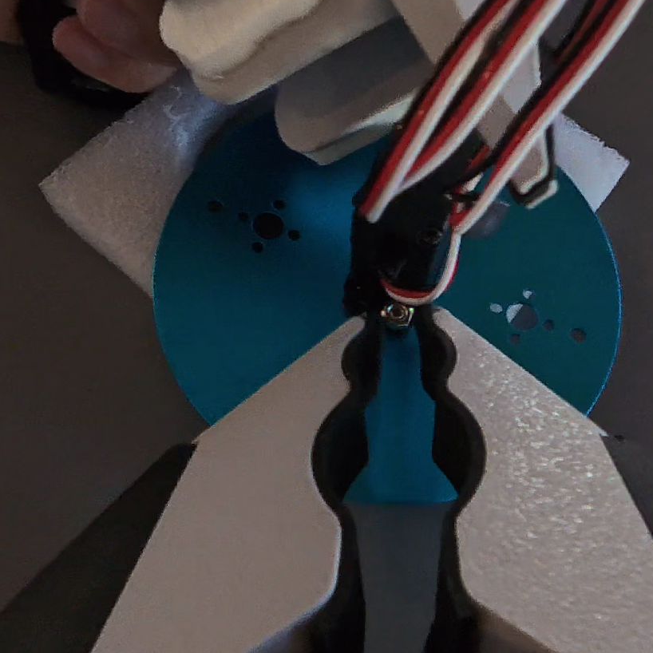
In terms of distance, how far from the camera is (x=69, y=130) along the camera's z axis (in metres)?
0.20

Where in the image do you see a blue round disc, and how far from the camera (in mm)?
(255, 294), 167 mm

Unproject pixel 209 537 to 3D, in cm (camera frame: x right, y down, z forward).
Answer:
(-1.4, 2.7, 8.0)

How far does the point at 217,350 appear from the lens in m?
0.16

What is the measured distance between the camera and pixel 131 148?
0.18 meters

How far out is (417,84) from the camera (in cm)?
13.5

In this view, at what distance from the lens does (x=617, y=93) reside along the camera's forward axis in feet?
0.69

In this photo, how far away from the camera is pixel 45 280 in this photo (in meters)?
0.18

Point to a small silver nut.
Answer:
[396,314]

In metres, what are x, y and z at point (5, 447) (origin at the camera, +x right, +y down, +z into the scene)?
(-0.075, 0.030, 0.163)

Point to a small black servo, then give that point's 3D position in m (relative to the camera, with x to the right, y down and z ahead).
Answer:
(409,249), at (0.018, -0.015, 0.134)

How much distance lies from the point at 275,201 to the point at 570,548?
128mm

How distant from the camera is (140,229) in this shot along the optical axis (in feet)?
0.58

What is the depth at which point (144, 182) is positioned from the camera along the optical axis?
18.0 cm

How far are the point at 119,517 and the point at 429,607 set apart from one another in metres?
0.09
